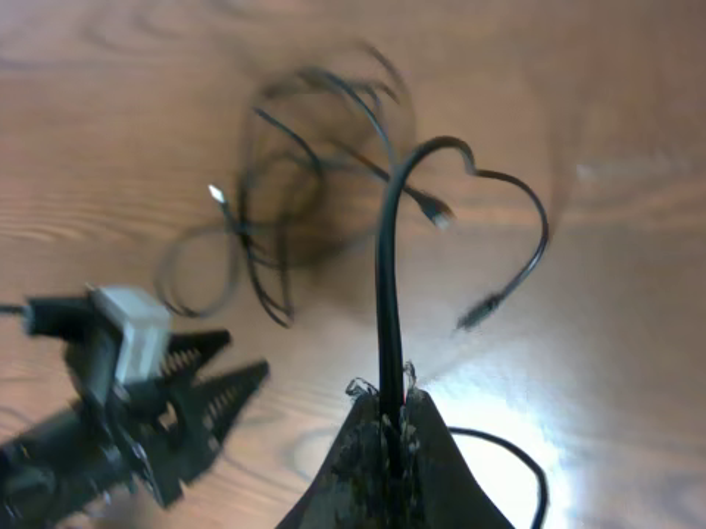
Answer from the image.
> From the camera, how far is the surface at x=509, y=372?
38.8 cm
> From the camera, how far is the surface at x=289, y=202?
47.5 cm
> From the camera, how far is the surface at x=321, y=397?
46.7 cm
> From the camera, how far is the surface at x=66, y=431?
27.8 cm
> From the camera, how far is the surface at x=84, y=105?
59.8 cm
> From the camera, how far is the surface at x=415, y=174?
41.7 cm
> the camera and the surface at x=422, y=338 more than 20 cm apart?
yes
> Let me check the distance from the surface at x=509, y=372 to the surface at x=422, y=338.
7.9 cm
